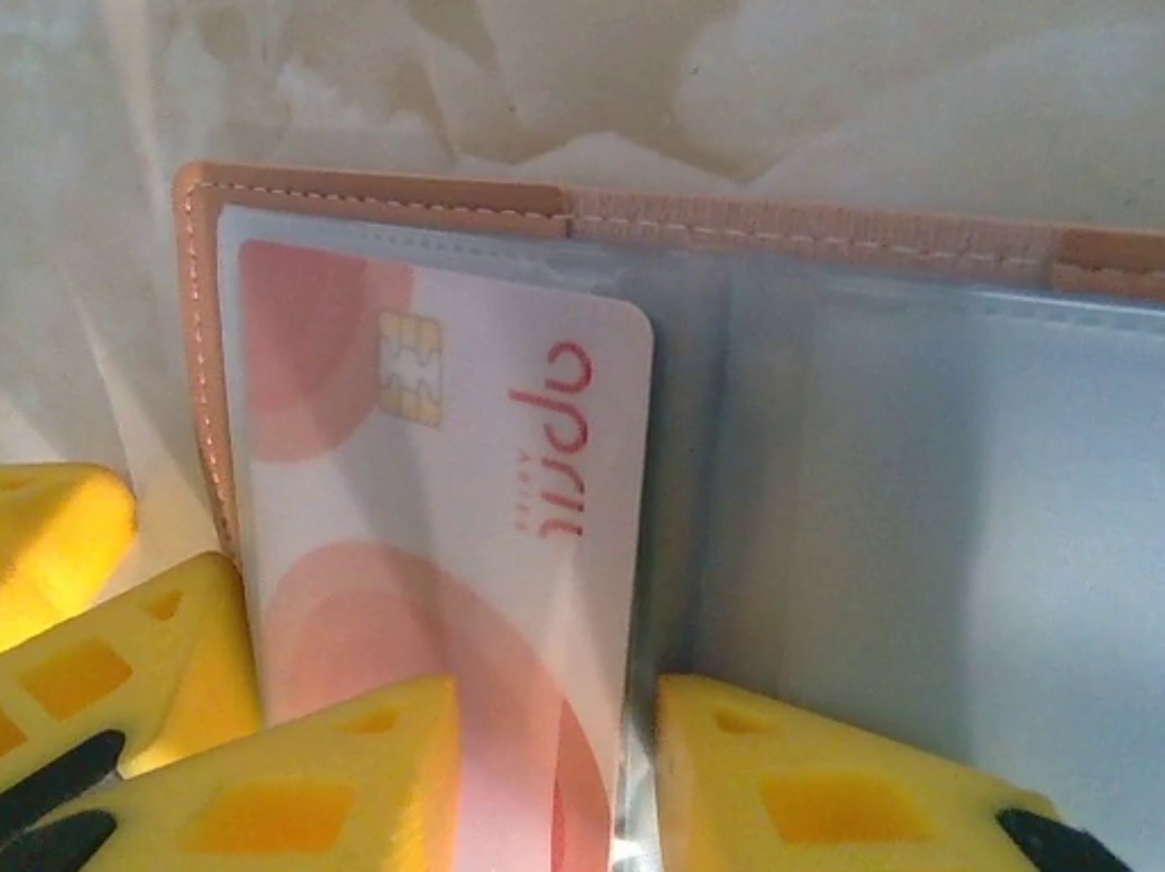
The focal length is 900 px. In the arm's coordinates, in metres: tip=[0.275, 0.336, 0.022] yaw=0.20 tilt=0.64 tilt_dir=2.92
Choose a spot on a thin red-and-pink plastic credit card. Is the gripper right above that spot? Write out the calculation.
Thin red-and-pink plastic credit card: pixel (438, 488)
Where the gripper would land: (557, 719)
Error right in the picture ≈ -0.011 m
Error up in the picture ≈ 0.025 m
Picture right, in the arm's axes = (cos(yaw), sin(yaw)) = (cos(0.20), sin(0.20)) = (0.980, 0.199)
Picture up, in the arm's axes = (-sin(yaw), cos(yaw)) = (-0.199, 0.980)
Move = error right · picture right + error up · picture up = -0.011 · (0.980, 0.199) + 0.025 · (-0.199, 0.980) = (-0.016, 0.022) m
Goal = tip + move = (0.275, 0.336) + (-0.016, 0.022) = (0.259, 0.358) m
Length of the move = √((-0.016)² + 0.022²) = 0.027 m
Lined up (within 0.02 m)? 0.027 ≥ 0.02, so no
